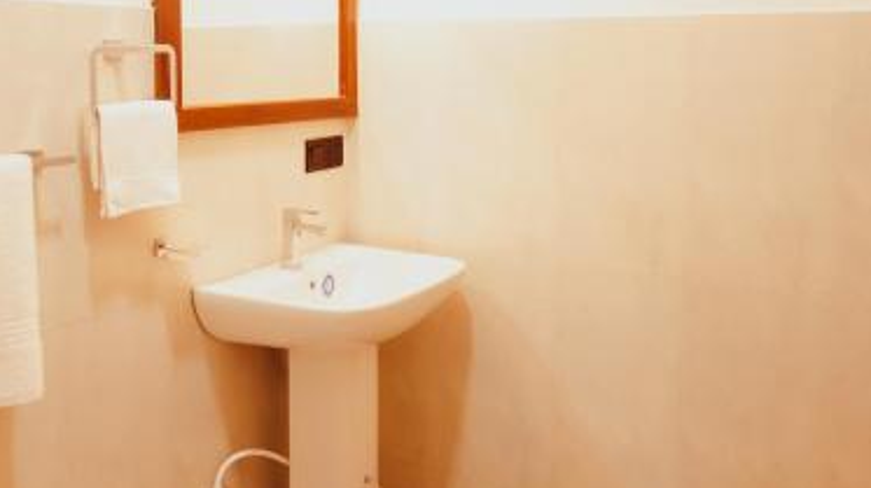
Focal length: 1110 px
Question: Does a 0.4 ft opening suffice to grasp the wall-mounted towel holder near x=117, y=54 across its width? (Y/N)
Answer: N

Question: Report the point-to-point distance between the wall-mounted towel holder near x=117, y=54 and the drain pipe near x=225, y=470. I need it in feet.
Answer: 3.4

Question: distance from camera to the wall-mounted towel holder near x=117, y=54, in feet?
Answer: 7.6

